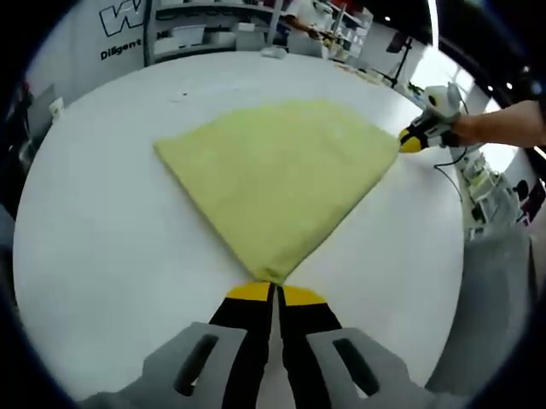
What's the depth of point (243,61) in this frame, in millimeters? Approx. 537mm
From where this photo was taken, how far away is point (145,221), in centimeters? Approx. 13.0cm
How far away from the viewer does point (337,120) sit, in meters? Approx. 0.298m
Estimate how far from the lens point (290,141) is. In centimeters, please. Approx. 22.6cm
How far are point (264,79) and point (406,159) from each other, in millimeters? Approx. 394mm
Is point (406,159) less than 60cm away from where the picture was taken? Yes
